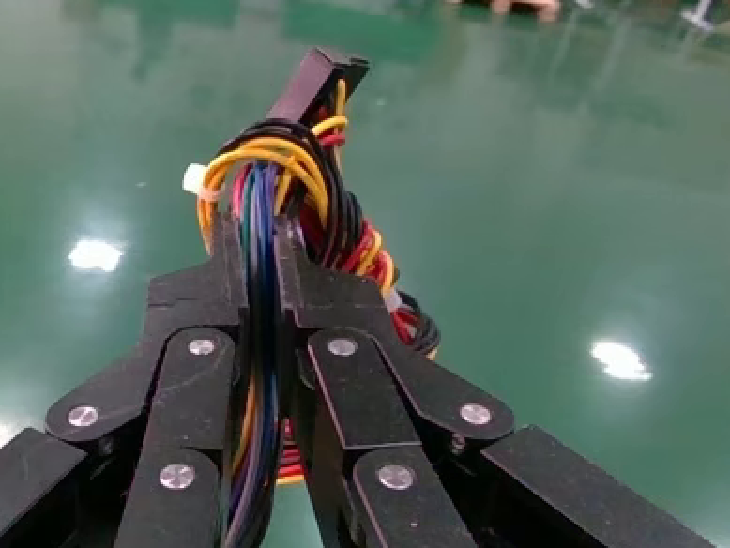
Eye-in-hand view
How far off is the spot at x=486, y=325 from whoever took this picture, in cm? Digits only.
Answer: 261.5
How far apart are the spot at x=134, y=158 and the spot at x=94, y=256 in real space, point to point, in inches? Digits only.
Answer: 26.3
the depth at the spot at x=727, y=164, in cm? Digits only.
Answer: 451.9
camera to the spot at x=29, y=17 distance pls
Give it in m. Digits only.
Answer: 3.718
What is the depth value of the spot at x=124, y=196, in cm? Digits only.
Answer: 261.8
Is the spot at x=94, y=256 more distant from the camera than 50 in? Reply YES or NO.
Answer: YES
